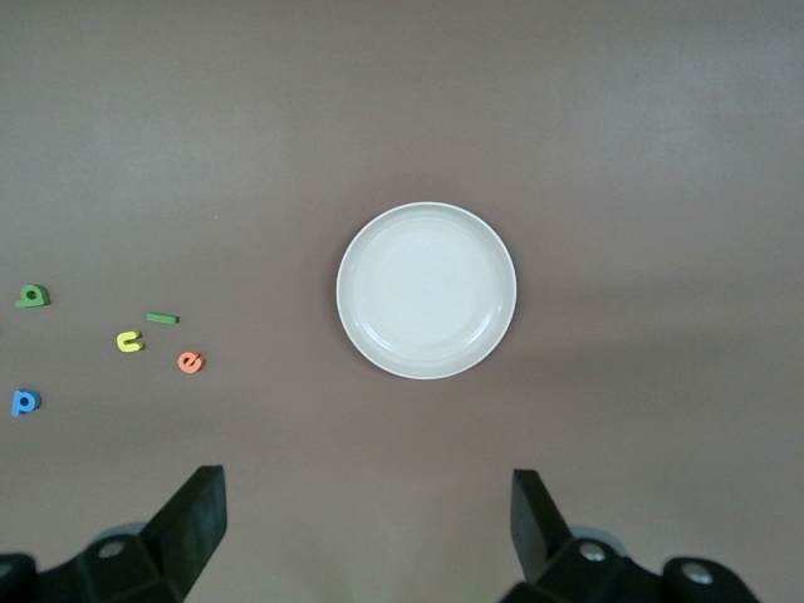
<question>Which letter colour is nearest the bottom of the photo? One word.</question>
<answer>Blue</answer>
<question>Not the length, the width: how wide is the beige plate at [427, 290]? I need it in m. Leave out the unit.</question>
<answer>0.199</answer>
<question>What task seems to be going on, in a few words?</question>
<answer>Possibly putting letters on a plate</answer>
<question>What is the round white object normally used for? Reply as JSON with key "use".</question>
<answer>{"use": "serving food"}</answer>
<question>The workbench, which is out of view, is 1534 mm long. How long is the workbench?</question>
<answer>The workbench is 1534 mm long.</answer>
